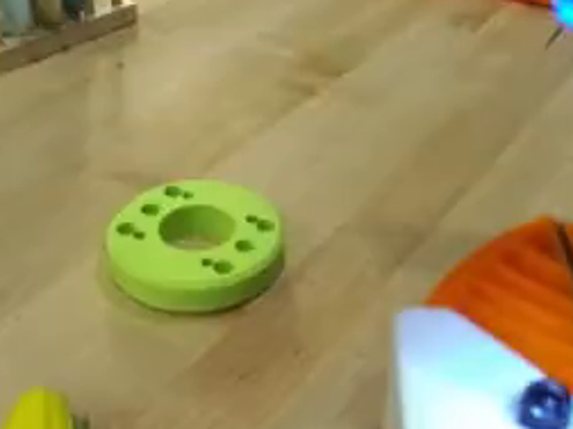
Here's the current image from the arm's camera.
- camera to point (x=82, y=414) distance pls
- 36 cm
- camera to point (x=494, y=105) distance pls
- 57 cm
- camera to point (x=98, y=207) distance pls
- 47 cm
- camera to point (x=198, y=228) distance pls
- 45 cm
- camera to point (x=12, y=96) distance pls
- 57 cm
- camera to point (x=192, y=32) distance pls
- 65 cm
